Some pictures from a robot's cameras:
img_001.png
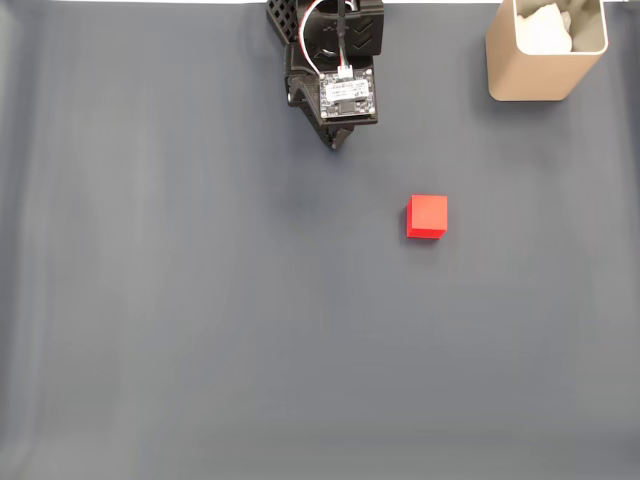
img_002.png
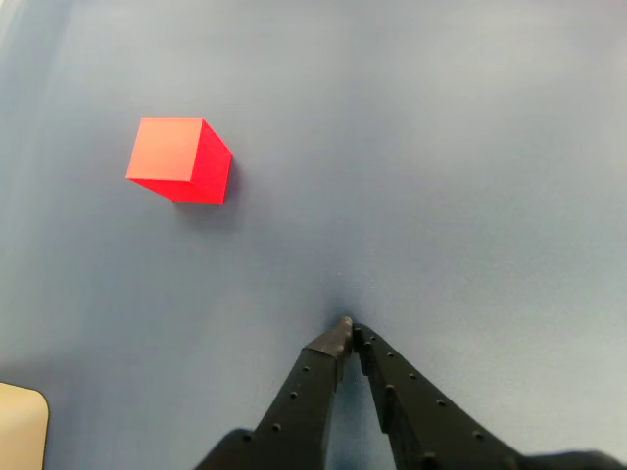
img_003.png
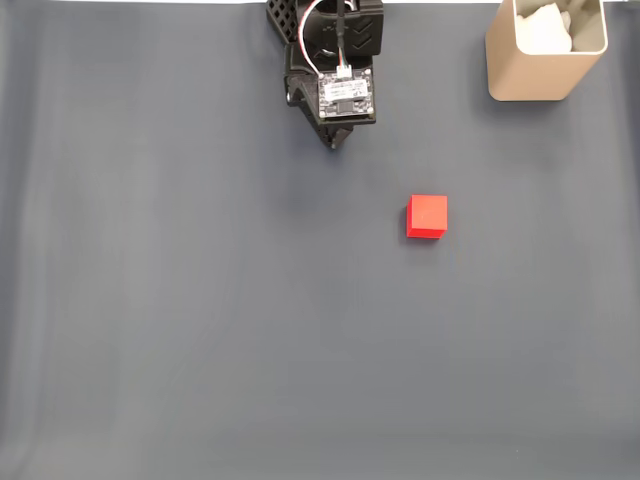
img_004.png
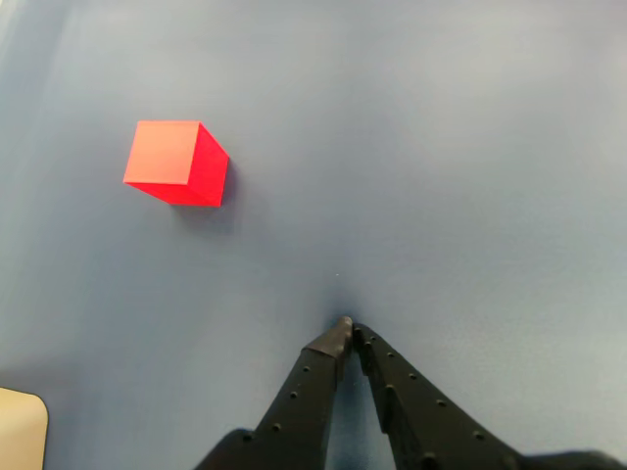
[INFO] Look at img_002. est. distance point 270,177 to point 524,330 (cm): 16
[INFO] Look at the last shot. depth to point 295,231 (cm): 15
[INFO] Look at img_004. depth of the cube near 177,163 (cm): 13
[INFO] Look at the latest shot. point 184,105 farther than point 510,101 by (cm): 3
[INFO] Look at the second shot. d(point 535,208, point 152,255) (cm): 23
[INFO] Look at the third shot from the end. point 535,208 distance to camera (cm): 13
